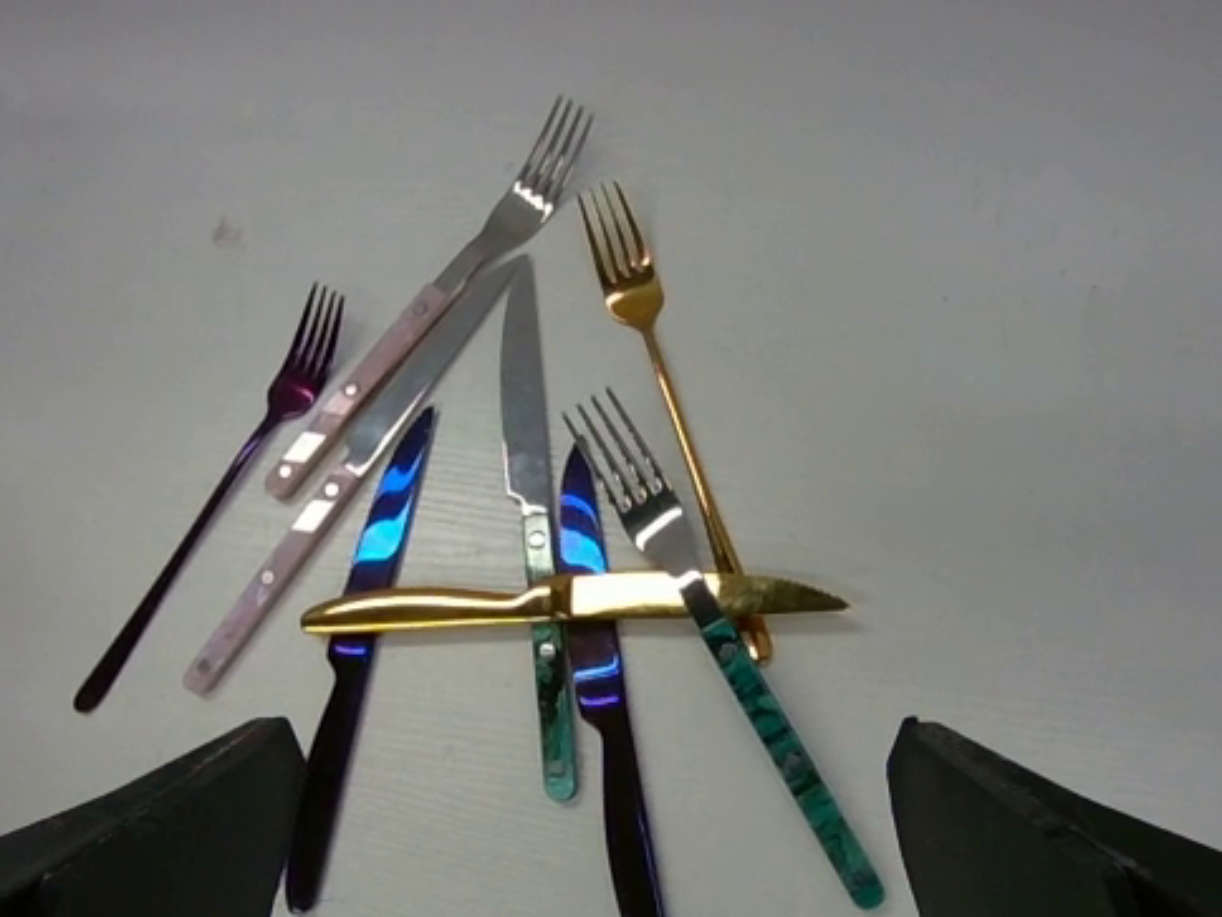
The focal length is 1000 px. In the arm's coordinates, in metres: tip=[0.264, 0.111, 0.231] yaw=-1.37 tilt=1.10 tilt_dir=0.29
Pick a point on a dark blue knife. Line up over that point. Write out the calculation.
Dark blue knife: at (612, 756)
Spot straight below the gripper: (707, 801)
Gap right in the image ≈ -0.035 m
Gap up in the image ≈ 0.017 m
Image right, in the arm's axes = (cos(yaw), sin(yaw)) = (cos(-1.37), sin(-1.37)) = (0.199, -0.980)
Image up, in the arm's axes = (-sin(yaw), cos(yaw)) = (0.980, 0.199)
Move = gap right * image right + gap up * image up = -0.035 * (0.199, -0.980) + 0.017 * (0.980, 0.199) = (0.010, 0.038) m
Target = tip + move = (0.264, 0.111) + (0.010, 0.038) = (0.274, 0.149) m
Length of the move = sqrt(0.010^2 + 0.038^2) = 0.039 m
Lined up already (within 0.02 m)? 0.039 >= 0.02, so no
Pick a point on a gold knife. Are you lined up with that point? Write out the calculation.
Gold knife: at (569, 597)
Spot straight below the gripper: (707, 801)
Gap right in the image ≈ -0.051 m
Gap up in the image ≈ 0.079 m
Image right, in the arm's axes = (cos(yaw), sin(yaw)) = (cos(-1.37), sin(-1.37)) = (0.199, -0.980)
Image up, in the arm's axes = (-sin(yaw), cos(yaw)) = (0.980, 0.199)
Move = gap right * image right + gap up * image up = -0.051 * (0.199, -0.980) + 0.079 * (0.980, 0.199) = (0.067, 0.066) m
Target = tip + move = (0.264, 0.111) + (0.067, 0.066) = (0.331, 0.177) m
Length of the move = sqrt(0.067^2 + 0.066^2) = 0.094 m
Lined up (within 0.02 m)? 0.094 >= 0.02, so no
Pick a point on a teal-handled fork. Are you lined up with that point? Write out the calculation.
Teal-handled fork: at (773, 736)
Spot straight below the gripper: (707, 801)
Gap right in the image ≈ 0.025 m
Gap up in the image ≈ 0.022 m
Image right, in the arm's axes = (cos(yaw), sin(yaw)) = (cos(-1.37), sin(-1.37)) = (0.199, -0.980)
Image up, in the arm's axes = (-sin(yaw), cos(yaw)) = (0.980, 0.199)
Move = gap right * image right + gap up * image up = 0.025 * (0.199, -0.980) + 0.022 * (0.980, 0.199) = (0.027, -0.020) m
Target = tip + move = (0.264, 0.111) + (0.027, -0.020) = (0.291, 0.091) m
Length of the move = sqrt(0.027^2 + (-0.020)^2) = 0.034 m
Lined up (within 0.02 m)? 0.034 >= 0.02, so no
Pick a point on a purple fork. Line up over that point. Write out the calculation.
Purple fork: at (190, 546)
Spot straight below the gripper: (707, 801)
Gap right in the image ≈ -0.221 m
Gap up in the image ≈ 0.111 m
Image right, in the arm's axes = (cos(yaw), sin(yaw)) = (cos(-1.37), sin(-1.37)) = (0.199, -0.980)
Image up, in the arm's axes = (-sin(yaw), cos(yaw)) = (0.980, 0.199)
Move = gap right * image right + gap up * image up = -0.221 * (0.199, -0.980) + 0.111 * (0.980, 0.199) = (0.065, 0.239) m
Target = tip + move = (0.264, 0.111) + (0.065, 0.239) = (0.329, 0.350) m
Length of the move = sqrt(0.065^2 + 0.239^2) = 0.248 m
Lined up already (within 0.02 m)? 0.248 >= 0.02, so no
